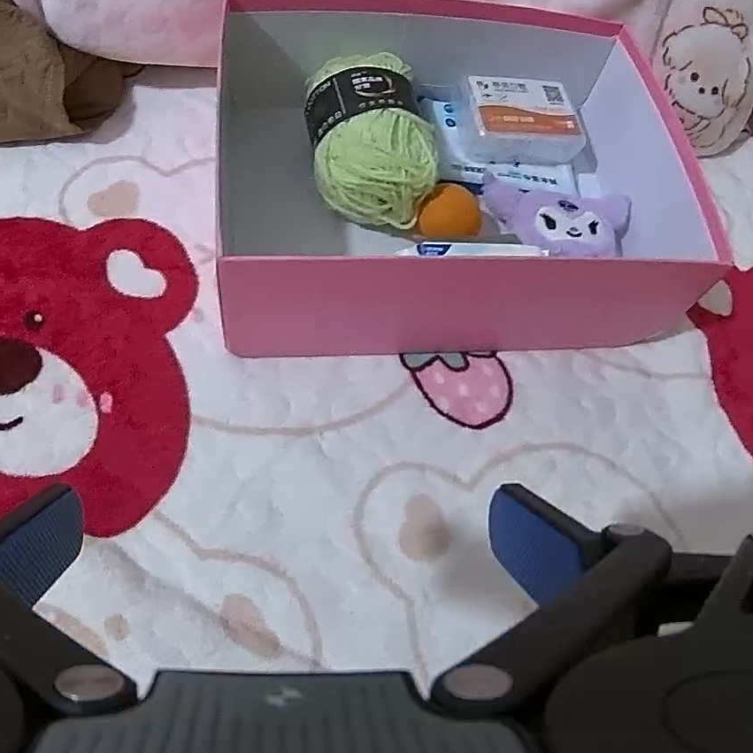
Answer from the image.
After rotating the image 360 degrees, does the small orange ball seen at <447, 209> appear to the left of the purple plush toy?
1) no
2) yes
2)
Working left-to-right across the frame, which of the purple plush toy and the green yarn ball seen at <370, 144> gets handled last, the green yarn ball seen at <370, 144> or the purple plush toy?
1) the green yarn ball
2) the purple plush toy
2)
